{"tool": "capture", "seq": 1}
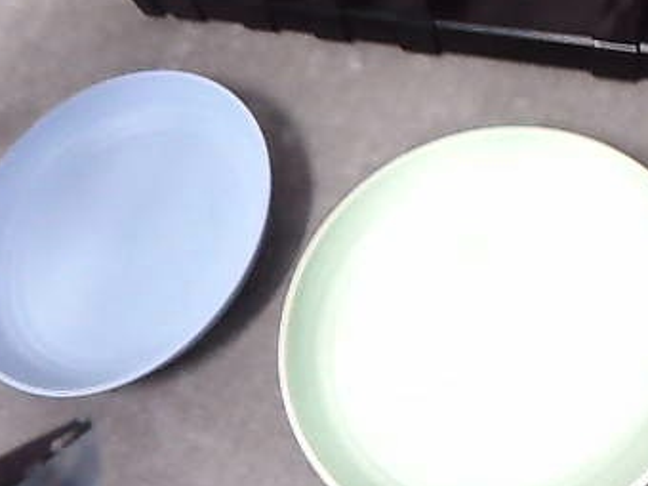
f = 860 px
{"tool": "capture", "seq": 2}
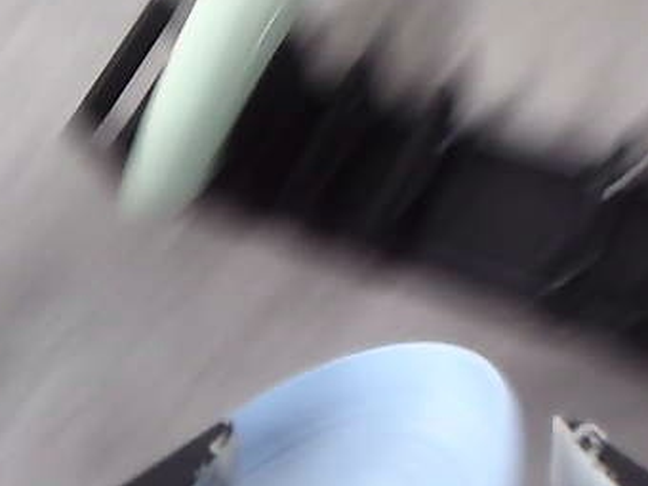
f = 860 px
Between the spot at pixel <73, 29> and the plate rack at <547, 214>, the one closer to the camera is the plate rack at <547, 214>.
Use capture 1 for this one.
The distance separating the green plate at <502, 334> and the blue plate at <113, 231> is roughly 24.1 centimeters.
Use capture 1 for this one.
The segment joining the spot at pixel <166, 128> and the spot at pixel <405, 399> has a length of 23.0 centimeters.
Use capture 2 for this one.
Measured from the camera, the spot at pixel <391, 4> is 63.2 centimeters away.
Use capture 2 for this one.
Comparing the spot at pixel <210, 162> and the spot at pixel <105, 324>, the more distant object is the spot at pixel <105, 324>.
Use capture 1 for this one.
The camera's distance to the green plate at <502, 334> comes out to 39.7 centimeters.
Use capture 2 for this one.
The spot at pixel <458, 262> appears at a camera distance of 50.5 centimeters.
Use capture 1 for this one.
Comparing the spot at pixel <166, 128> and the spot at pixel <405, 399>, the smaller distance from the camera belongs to the spot at pixel <405, 399>.
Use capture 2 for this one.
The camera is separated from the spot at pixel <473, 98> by 57.0 centimeters.
